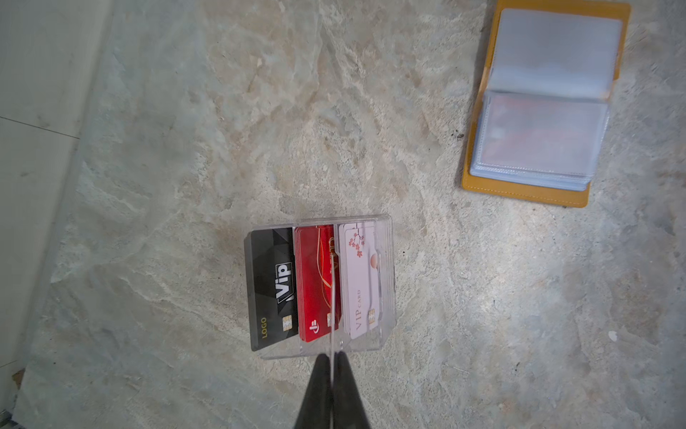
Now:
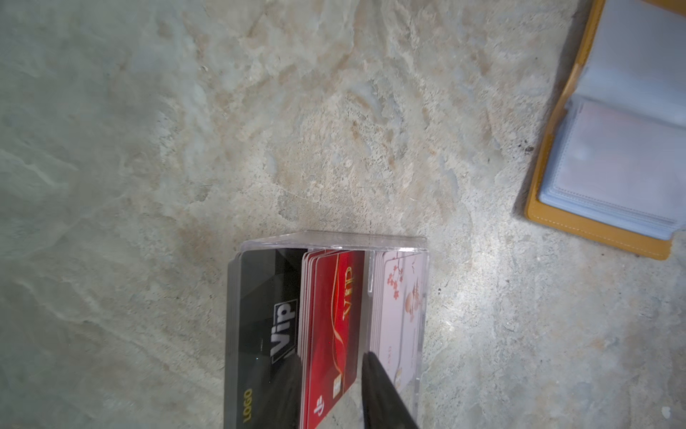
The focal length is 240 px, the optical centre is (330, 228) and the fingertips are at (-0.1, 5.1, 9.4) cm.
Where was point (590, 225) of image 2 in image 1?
[516, 188]
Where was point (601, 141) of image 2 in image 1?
[515, 121]
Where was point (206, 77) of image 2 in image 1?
[223, 124]
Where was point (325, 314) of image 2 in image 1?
[313, 269]
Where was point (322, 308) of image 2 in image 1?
[310, 264]
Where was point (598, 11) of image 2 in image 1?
[496, 26]
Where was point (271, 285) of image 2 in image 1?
[271, 252]
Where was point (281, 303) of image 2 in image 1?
[280, 264]
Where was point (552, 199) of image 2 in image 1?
[480, 172]
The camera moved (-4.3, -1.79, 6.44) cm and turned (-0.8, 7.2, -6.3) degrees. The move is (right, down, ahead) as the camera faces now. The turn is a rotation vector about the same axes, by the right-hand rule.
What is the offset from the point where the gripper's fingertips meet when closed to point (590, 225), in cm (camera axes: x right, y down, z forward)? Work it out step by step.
Match in image 1: (516, 188)
Lens distortion: small
Corrected for the turn = (516, 188) rotated by (0.8, -7.2, 6.3) degrees = (475, 205)
Disparity in x = 475 − 590 = -115 px
Pixels from centre = 475 − 330 = 145 px
Depth = (focal length × move right − pixels from centre × move ahead) ÷ disparity = (240 × (-4.3) − 145 × 6.44) ÷ (-115) = (-1032 − 933.8) ÷ (-115) = -1965.8 ÷ (-115) = 17.1 cm
Right of the camera = (x − centre x) × depth ÷ focal length = (590 − 330) × 17.1 ÷ 240 = 18.5 cm
Down from the camera = (y − centre y) × depth ÷ focal length = (225 − 228) × 17.1 ÷ 240 = -0.2 cm
Offset = (right, down, depth) − fingertips = (18.5, -0.2, 17.1) − (-0.1, 5.1, 9.4) = (18.6, -5.3, 7.7) cm
Between the fingers? no
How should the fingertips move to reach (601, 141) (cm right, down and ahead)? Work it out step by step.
Match in image 1: (515, 121)
Lens distortion: small
Corrected for the turn = (515, 121) rotated by (0.8, -7.2, 6.3) degrees = (481, 144)
Disparity in x = 481 − 601 = -120 px
Pixels from centre = 481 − 330 = 151 px
Depth = (focal length × move right − pixels from centre × move ahead) ÷ disparity = (240 × (-4.3) − 151 × 6.44) ÷ (-120) = (-1032 − 972.44) ÷ (-120) = -2004.44 ÷ (-120) = 16.7 cm
Right of the camera ≈ 19.0 cm
Down from the camera ≈ -5.7 cm
Offset = (right, down, depth) − fingertips = (19.0, -5.7, 16.7) − (-0.1, 5.1, 9.4) = (19.1, -10.8, 7.3) cm
Between the fingers? no
